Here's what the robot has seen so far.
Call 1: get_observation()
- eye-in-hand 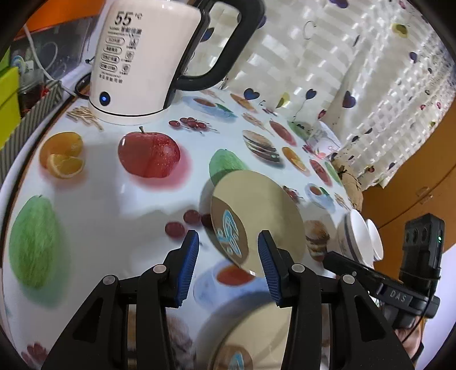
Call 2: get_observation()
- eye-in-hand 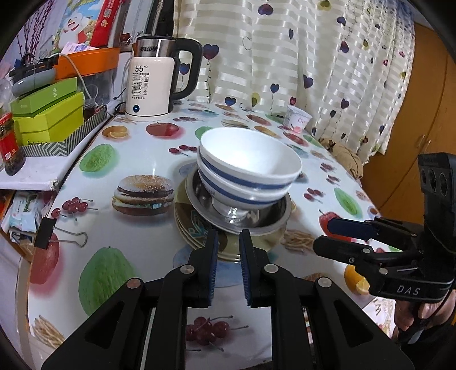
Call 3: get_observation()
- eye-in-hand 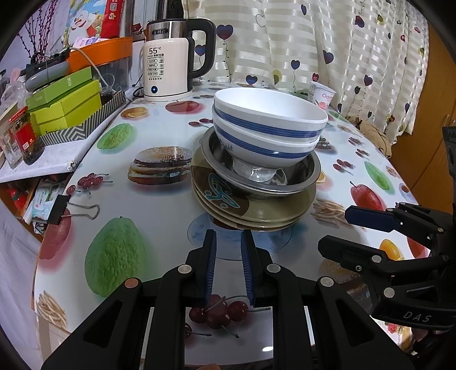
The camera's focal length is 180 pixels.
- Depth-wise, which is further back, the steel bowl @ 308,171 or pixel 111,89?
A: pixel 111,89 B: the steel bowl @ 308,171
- A
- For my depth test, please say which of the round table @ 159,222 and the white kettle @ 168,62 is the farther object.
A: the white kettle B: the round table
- A
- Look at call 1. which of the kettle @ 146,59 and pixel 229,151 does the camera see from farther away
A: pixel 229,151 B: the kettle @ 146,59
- A
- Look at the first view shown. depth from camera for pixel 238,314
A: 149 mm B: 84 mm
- A
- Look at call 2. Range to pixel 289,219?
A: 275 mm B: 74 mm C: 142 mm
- A
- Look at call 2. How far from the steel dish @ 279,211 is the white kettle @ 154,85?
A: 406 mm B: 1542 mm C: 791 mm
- A
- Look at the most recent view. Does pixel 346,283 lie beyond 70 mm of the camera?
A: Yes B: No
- A
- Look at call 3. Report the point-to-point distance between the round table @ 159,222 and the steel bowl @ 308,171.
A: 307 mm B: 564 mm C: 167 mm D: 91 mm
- C
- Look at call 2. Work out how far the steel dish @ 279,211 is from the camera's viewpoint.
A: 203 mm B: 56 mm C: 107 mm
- A
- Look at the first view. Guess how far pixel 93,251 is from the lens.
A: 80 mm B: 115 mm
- B
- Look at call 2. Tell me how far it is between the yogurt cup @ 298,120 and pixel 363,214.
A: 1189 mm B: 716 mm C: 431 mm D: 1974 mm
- C
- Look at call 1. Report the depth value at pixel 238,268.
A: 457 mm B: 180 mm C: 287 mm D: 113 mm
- B
